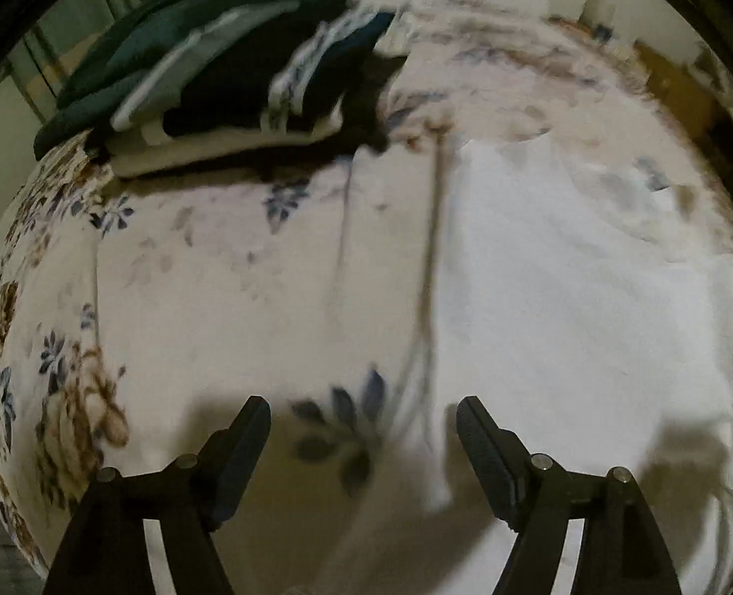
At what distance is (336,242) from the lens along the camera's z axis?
179mm

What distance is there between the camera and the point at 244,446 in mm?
83

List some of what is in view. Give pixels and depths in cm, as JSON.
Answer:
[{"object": "shirt", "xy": [574, 299], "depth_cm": 14.7}, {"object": "blanket", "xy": [200, 289], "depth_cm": 16.8}]

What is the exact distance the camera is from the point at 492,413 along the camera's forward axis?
4.94 inches

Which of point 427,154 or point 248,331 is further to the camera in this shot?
point 427,154

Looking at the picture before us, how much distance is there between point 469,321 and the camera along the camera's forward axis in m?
0.148

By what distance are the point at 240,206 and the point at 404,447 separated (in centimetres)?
18.4

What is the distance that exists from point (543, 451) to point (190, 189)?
0.298 metres

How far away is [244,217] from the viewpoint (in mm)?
192

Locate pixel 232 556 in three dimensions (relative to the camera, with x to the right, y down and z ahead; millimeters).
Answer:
(-66, 126, 99)

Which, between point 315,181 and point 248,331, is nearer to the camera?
point 248,331

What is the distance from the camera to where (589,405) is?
0.120 m

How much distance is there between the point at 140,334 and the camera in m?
0.158

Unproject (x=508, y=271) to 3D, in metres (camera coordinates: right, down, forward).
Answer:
(0.079, -0.015, 0.159)

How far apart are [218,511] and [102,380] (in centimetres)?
16.4

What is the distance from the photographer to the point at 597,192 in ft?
0.600

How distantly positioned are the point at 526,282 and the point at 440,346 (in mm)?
63

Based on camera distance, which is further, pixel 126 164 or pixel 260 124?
pixel 126 164
